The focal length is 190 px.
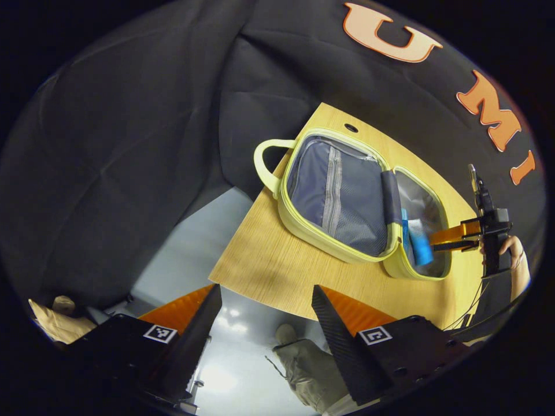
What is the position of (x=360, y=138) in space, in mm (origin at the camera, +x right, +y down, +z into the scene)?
(299, -280, 573)

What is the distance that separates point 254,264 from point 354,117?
2.465 feet

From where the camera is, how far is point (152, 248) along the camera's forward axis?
30.42 inches

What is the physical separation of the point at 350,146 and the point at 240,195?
90.2cm

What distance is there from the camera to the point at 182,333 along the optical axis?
0.202ft

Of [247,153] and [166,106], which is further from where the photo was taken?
[247,153]

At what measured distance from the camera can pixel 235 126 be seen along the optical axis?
71.9cm

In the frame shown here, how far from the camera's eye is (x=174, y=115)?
444 mm

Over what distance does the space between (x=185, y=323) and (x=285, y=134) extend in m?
0.858

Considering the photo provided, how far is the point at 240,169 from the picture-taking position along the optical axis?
3.135 feet

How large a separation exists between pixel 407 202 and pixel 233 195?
1006mm

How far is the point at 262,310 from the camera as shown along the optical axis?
0.922 m

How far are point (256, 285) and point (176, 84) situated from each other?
1.949ft

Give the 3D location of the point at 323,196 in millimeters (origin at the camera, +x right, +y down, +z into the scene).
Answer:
(83, -24, 327)

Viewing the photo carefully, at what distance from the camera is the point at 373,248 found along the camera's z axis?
0.281 metres

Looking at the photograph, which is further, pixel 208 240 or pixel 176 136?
pixel 208 240

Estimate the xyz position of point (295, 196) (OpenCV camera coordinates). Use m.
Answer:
(0.031, -0.023, 0.308)

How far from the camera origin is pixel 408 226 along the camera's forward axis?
0.362 meters

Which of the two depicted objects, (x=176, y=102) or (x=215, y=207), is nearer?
(x=176, y=102)

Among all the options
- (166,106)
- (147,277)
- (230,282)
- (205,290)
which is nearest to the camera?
(205,290)

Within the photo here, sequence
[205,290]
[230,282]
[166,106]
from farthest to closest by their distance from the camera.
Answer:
[166,106]
[230,282]
[205,290]

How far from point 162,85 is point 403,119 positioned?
80.4cm

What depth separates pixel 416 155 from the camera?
66.1 cm
